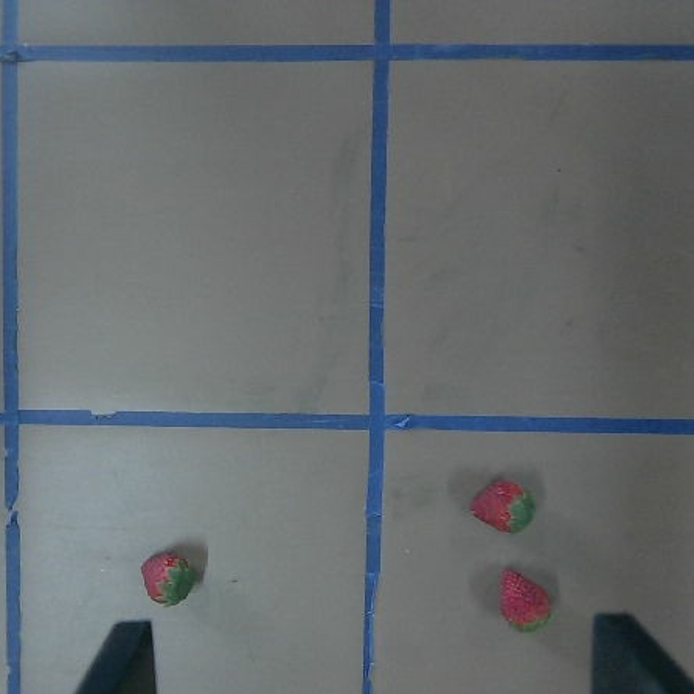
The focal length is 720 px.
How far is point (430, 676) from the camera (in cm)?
48.7
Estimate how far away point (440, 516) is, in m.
0.480
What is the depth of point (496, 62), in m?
0.457
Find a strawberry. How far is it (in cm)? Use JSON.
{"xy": [503, 505], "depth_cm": 45.0}
